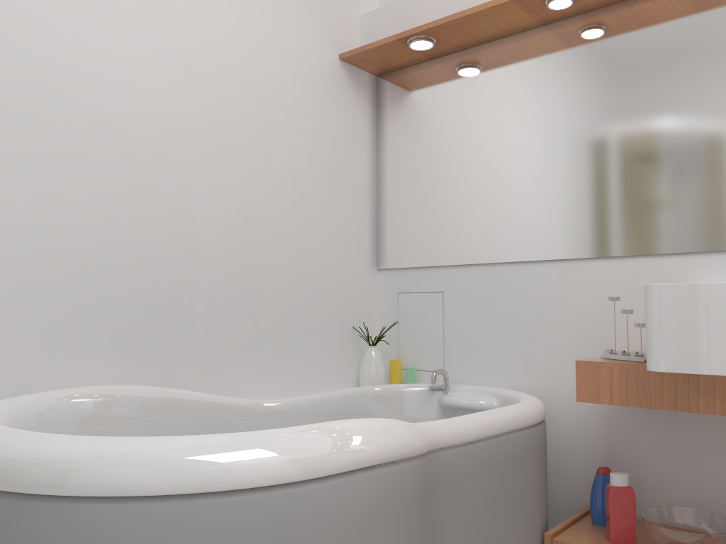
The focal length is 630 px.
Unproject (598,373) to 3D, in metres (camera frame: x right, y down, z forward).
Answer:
(0.68, 0.30, 1.83)

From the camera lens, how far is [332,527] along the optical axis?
41.3 inches

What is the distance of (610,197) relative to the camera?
218 centimetres

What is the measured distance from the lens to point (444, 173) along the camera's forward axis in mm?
2621

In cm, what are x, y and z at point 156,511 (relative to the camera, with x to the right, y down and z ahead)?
(-31, 36, 93)

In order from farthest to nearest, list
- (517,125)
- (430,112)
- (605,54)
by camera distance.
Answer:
1. (430,112)
2. (517,125)
3. (605,54)

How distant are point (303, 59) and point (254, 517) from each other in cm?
197

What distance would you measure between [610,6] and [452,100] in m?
0.68

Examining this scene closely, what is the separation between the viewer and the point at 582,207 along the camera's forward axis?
2.24 meters

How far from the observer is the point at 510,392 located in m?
2.24

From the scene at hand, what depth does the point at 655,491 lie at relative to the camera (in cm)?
205

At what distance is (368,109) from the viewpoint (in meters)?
2.82

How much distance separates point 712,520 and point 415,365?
3.94 ft

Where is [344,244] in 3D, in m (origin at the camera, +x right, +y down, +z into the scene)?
(-0.08, -0.12, 2.66)

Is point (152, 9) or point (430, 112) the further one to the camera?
point (430, 112)

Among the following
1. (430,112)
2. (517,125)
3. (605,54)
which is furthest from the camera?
(430,112)

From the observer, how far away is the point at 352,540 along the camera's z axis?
1.08 m

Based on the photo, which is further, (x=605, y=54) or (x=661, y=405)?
(x=605, y=54)

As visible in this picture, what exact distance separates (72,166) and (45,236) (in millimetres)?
220

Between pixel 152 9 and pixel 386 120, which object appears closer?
pixel 152 9

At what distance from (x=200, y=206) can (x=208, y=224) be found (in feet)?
0.21

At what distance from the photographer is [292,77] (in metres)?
2.46

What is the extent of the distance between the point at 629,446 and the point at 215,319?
146cm
